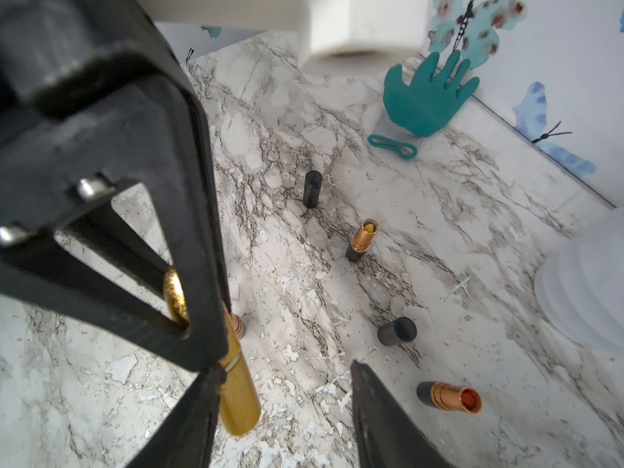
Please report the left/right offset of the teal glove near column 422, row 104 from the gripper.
Close to 21 centimetres right.

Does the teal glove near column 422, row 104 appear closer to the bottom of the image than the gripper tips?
No.

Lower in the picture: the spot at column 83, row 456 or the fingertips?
In the picture, the spot at column 83, row 456 appears lower than the fingertips.

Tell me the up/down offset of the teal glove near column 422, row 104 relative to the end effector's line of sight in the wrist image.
It's 7 centimetres up.

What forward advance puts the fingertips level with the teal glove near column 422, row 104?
Looks like 37 centimetres.

